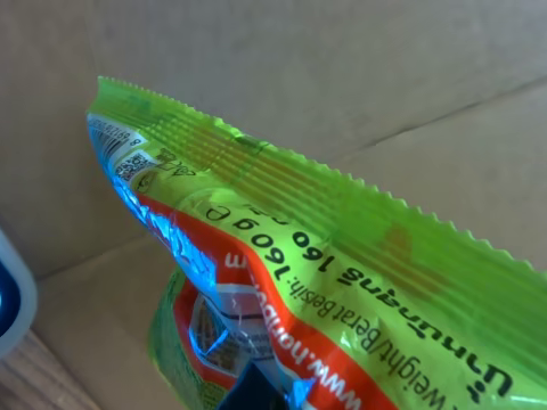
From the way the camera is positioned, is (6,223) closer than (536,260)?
No

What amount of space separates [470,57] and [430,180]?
0.059m

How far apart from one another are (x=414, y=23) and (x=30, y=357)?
0.281 meters

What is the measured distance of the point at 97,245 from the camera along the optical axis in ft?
0.726

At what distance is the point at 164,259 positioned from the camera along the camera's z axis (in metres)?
0.219

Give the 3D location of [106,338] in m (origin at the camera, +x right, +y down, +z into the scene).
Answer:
(-0.108, 0.087, 0.247)

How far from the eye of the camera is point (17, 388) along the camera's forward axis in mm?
222

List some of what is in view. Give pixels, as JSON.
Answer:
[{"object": "bright green snack packet", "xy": [350, 262]}]

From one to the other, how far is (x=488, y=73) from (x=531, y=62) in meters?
0.019

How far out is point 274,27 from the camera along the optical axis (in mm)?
165

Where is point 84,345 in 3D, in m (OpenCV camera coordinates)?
(-0.124, 0.093, 0.252)

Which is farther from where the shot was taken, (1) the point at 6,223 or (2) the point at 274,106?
(1) the point at 6,223

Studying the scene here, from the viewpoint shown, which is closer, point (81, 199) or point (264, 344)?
point (264, 344)

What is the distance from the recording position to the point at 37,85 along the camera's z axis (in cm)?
19.0

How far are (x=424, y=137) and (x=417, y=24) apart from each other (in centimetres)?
5.1

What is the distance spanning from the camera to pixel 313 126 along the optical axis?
0.179 m

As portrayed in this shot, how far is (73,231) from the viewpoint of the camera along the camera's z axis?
220 millimetres

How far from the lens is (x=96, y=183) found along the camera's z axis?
0.677 feet
